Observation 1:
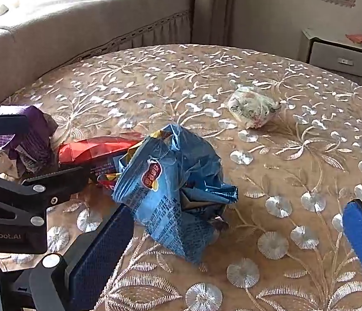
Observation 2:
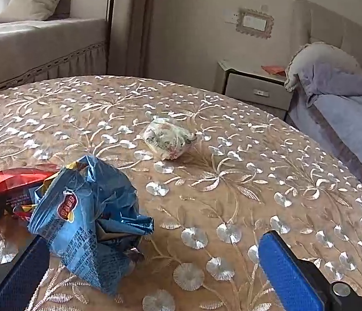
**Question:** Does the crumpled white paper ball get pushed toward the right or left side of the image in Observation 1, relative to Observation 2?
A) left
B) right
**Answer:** B)

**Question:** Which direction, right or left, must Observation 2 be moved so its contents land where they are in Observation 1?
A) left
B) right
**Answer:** B)

